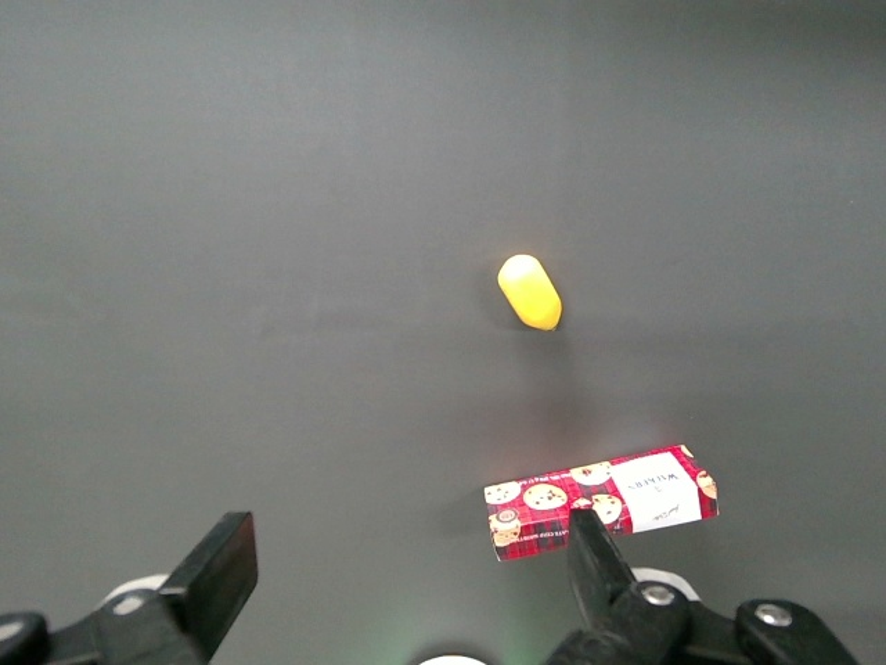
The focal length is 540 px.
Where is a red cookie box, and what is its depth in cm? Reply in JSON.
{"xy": [651, 491], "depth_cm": 55.5}
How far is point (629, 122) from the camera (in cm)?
54.7
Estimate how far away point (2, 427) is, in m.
0.53
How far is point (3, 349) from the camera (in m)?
0.52
